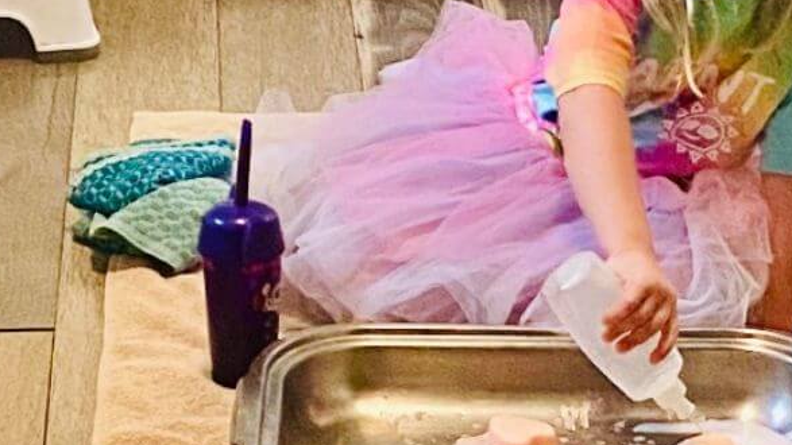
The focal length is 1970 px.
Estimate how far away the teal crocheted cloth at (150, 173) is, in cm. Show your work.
Edges: (68, 195), (235, 145)
Real size ≈ 16.3 cm
Size in pixels = sqrt((235 - 68)^2 + (195 - 145)^2) = 174 px
Depth = focal length * real size / size in pixels = 1970 * 16.3 / 174 = 184.5 cm
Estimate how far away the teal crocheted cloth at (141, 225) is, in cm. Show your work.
Edges: (72, 229), (229, 190)
Real size ≈ 14.7 cm
Size in pixels = sqrt((229 - 72)^2 + (229 - 190)^2) = 162 px
Depth = focal length * real size / size in pixels = 1970 * 14.7 / 162 = 178.8 cm
